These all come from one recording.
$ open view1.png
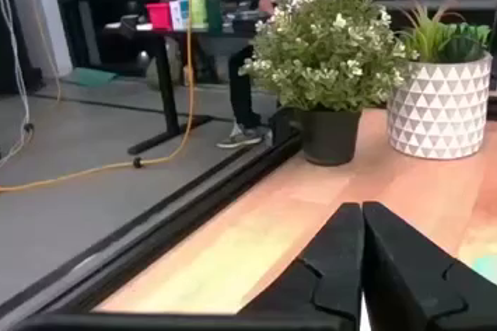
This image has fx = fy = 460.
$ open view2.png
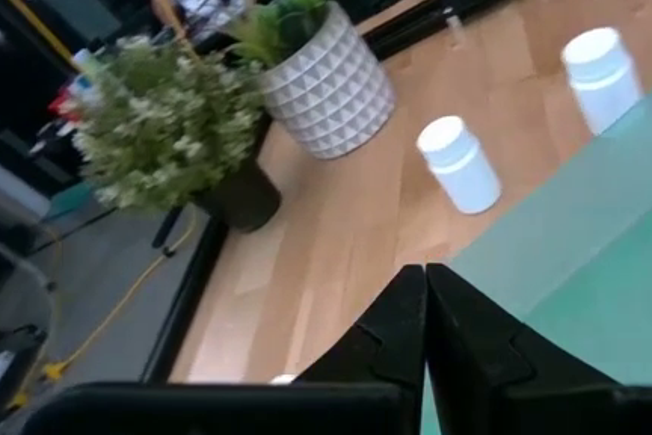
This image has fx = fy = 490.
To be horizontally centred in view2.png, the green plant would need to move right.
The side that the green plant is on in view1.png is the right.
